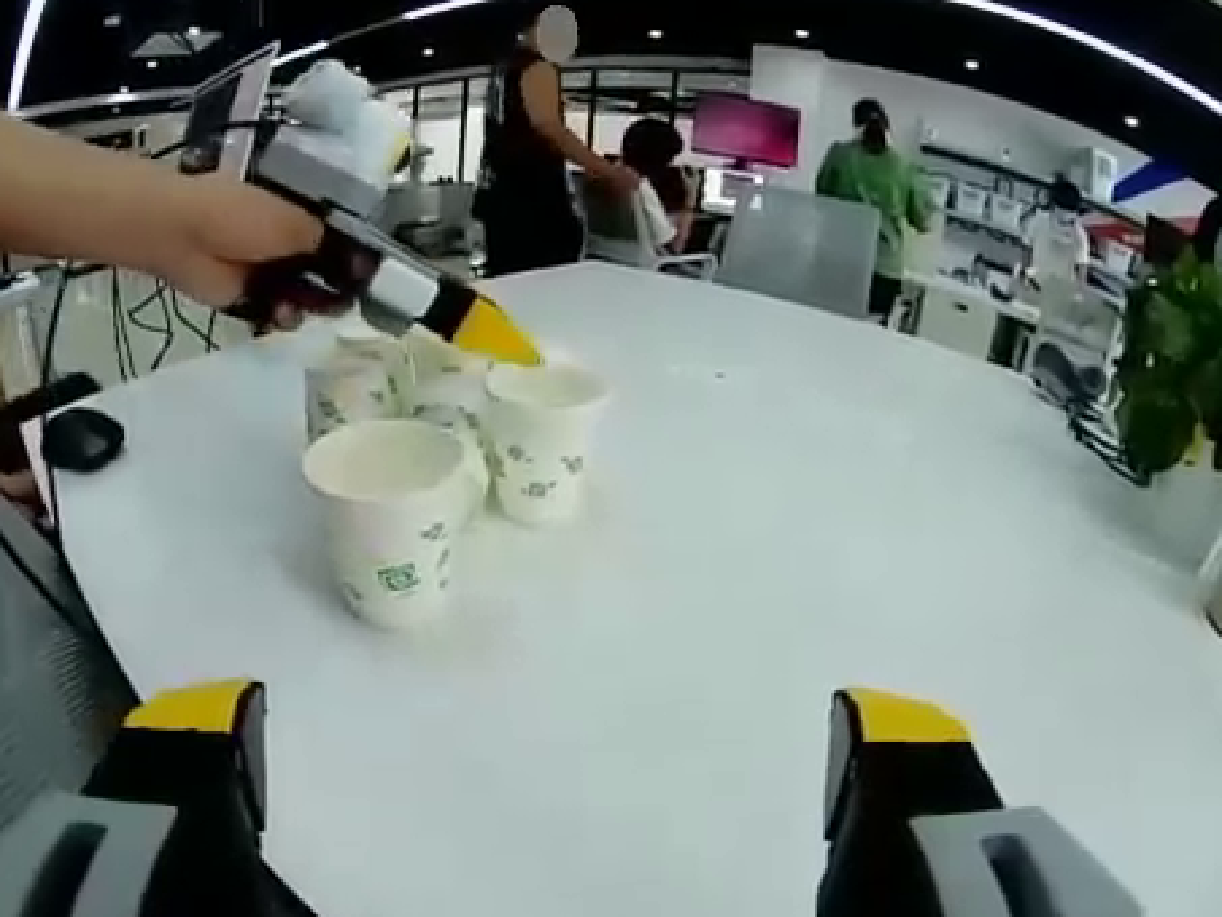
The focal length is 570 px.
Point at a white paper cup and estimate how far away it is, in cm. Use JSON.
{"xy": [554, 443], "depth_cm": 36.5}
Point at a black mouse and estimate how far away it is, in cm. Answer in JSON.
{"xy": [82, 440], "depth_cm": 39.0}
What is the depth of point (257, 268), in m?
0.267
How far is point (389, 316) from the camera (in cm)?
27.6
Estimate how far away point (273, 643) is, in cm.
25.4
